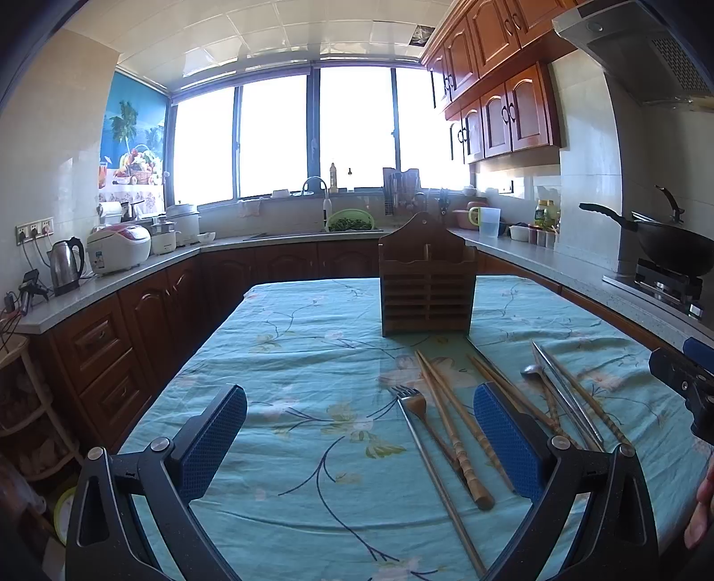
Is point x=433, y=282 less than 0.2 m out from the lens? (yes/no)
no
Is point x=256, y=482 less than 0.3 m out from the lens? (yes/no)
yes
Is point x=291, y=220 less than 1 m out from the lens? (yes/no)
no
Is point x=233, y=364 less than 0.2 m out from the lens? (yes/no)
no
